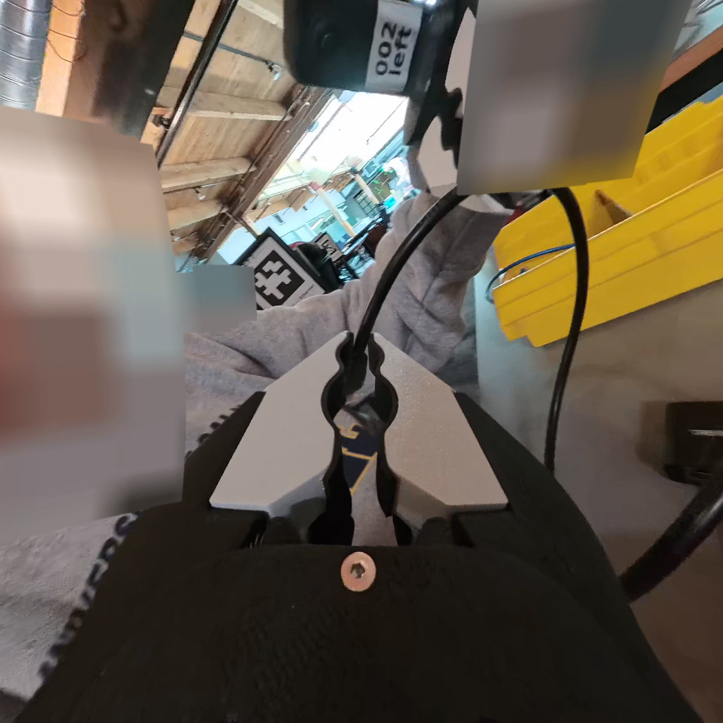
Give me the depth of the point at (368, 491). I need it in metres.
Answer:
0.322 m from the camera.
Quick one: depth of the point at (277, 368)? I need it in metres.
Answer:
Around 0.402 m.
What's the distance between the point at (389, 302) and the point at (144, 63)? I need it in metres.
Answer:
My estimate is 2.925 m.
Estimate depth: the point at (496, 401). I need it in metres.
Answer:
0.360 m.
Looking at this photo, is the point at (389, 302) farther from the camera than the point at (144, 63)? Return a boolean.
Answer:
False
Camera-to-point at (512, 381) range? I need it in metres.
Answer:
I'd say 0.365 m.
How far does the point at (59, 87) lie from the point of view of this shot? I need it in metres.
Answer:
It's roughly 1.945 m from the lens.
